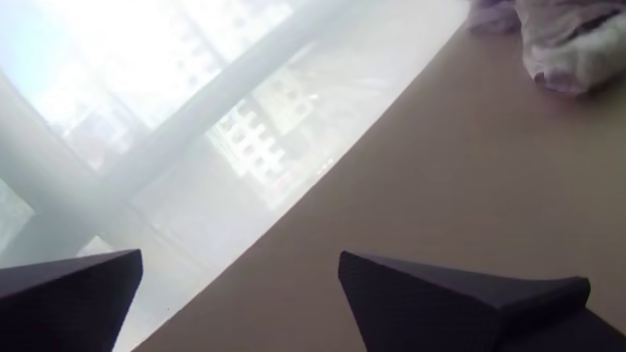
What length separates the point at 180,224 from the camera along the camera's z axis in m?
0.607

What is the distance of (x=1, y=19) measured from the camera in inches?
12.83

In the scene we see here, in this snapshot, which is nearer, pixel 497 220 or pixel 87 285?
pixel 87 285

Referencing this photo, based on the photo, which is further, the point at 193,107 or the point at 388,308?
the point at 193,107

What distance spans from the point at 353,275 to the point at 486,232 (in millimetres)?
316

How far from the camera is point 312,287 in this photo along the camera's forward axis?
42.2cm

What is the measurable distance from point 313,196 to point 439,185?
210mm

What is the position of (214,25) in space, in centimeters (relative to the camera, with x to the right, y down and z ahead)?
(-16.7, -27.2, 54.3)

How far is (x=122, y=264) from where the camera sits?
0.085 m

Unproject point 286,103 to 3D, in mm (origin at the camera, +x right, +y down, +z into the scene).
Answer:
(-50, -143, 656)

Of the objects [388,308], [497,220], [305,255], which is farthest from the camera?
[305,255]

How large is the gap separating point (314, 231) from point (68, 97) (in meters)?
0.455

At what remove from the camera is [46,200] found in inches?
17.85

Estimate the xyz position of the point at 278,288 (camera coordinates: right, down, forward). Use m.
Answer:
(-0.043, 0.154, 0.445)

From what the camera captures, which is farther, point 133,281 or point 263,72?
point 263,72

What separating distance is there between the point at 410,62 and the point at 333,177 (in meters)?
0.373

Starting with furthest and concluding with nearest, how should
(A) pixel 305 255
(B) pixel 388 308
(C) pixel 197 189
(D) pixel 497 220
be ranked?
(C) pixel 197 189, (A) pixel 305 255, (D) pixel 497 220, (B) pixel 388 308

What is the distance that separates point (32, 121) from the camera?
40.8 centimetres

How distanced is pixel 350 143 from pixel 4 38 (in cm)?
65.0

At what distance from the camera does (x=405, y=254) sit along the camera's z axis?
15.31 inches

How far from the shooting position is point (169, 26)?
0.500 meters

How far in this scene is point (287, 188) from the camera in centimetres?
68.3

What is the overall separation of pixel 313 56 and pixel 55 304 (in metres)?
0.672
